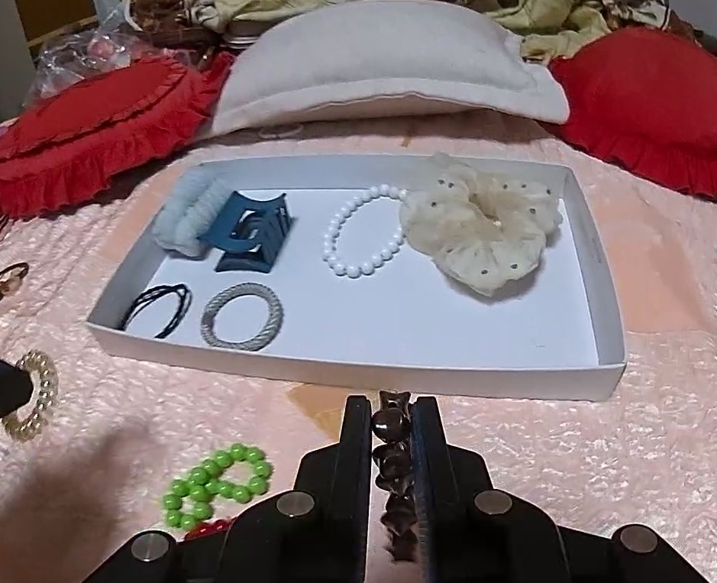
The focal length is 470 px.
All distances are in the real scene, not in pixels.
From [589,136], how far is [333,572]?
0.476m

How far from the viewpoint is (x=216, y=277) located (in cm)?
34.3

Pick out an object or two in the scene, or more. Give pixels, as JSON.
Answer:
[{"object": "dark brown bead bracelet", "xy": [394, 476]}, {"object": "green bead bracelet", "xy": [215, 482]}]

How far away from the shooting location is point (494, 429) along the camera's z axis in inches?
9.25

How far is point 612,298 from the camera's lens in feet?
0.830

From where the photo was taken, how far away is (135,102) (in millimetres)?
456

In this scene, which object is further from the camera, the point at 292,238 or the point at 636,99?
the point at 636,99

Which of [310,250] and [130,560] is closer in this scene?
[130,560]

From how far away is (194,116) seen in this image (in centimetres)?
46.5

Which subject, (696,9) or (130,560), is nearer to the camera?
(130,560)

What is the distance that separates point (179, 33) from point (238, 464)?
896 mm

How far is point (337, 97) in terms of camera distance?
444 mm

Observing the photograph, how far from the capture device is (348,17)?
1.590 ft

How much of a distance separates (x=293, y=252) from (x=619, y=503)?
276mm

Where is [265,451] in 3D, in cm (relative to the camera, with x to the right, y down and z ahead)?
(-5.1, 8.6, 24.0)

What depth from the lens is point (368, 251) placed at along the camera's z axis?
13.58 inches

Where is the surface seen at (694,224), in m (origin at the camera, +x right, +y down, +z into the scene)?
(0.295, -0.060, 0.335)

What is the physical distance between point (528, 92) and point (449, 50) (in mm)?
90
